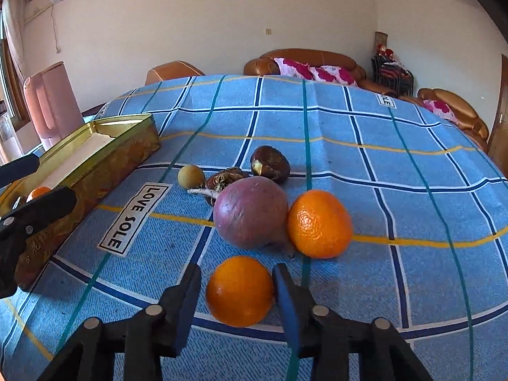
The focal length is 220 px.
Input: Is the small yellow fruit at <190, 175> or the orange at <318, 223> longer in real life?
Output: the orange
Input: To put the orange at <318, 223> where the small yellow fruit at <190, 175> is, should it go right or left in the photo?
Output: left
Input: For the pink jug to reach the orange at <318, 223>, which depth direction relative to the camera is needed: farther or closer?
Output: closer
